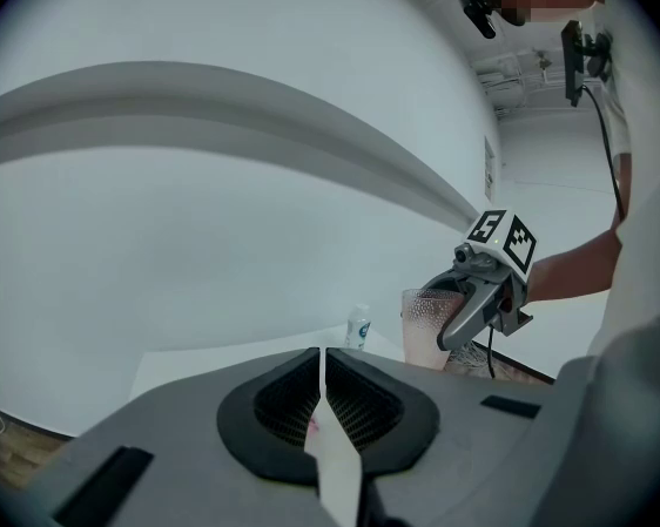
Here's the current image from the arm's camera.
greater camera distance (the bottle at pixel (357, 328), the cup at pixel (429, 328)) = the bottle
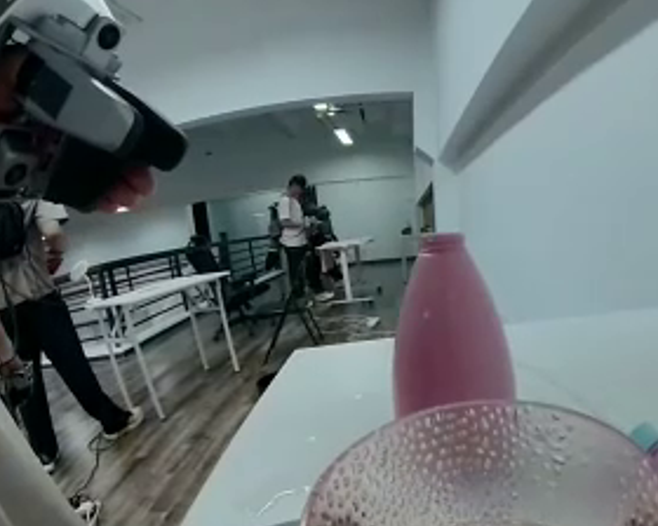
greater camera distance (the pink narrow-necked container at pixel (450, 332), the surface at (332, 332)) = the surface at (332, 332)
